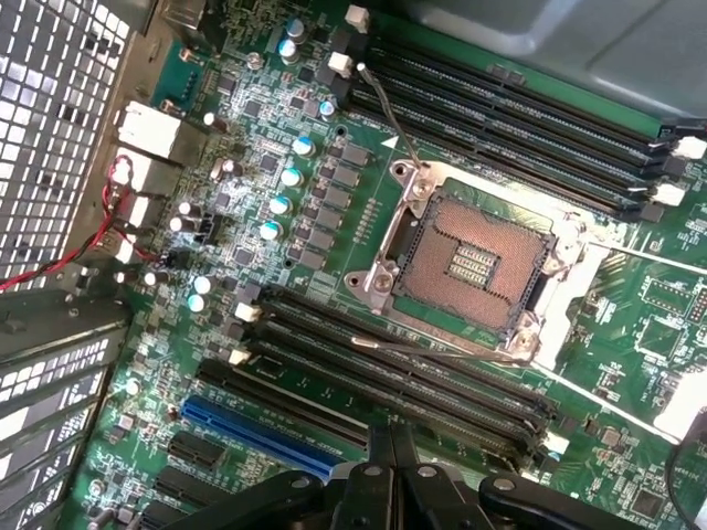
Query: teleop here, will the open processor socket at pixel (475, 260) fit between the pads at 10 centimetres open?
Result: Yes.
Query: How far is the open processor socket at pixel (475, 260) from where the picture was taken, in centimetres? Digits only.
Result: 20.2
